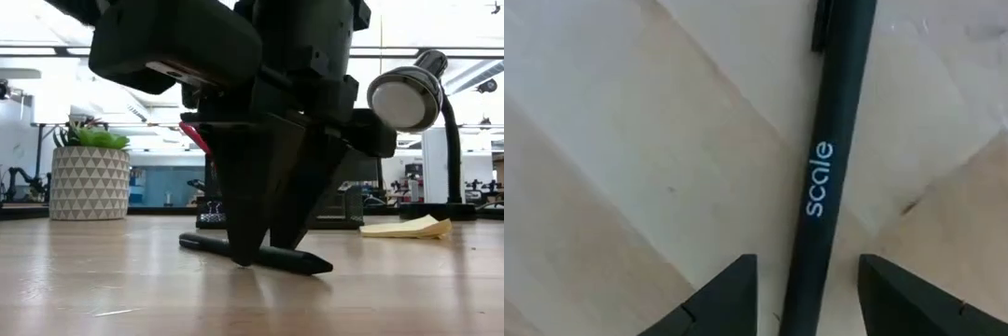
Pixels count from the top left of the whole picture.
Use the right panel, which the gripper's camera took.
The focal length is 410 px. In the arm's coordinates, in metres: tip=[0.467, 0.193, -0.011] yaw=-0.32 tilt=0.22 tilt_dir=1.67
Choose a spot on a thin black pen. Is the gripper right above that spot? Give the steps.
Thin black pen: at (816, 182)
Spot straight below the gripper: (816, 276)
Offset right in the image ≈ 0.000 m
Offset up in the image ≈ 0.025 m
Image right, in the arm's axes = (cos(yaw), sin(yaw)) = (cos(-0.32), sin(-0.32)) = (0.949, -0.315)
Image up, in the arm's axes = (-sin(yaw), cos(yaw)) = (0.315, 0.949)
Move = offset right × image right + offset up × image up = 0.000 × (0.949, -0.315) + 0.025 × (0.315, 0.949) = (0.008, 0.024) m
Goal = tip + move = (0.467, 0.193) + (0.008, 0.024) = (0.475, 0.217) m
Distance to move = √(0.008² + 0.024²) = 0.025 m
Lined up (within 0.02 m)? 0.025 ≥ 0.02, so no
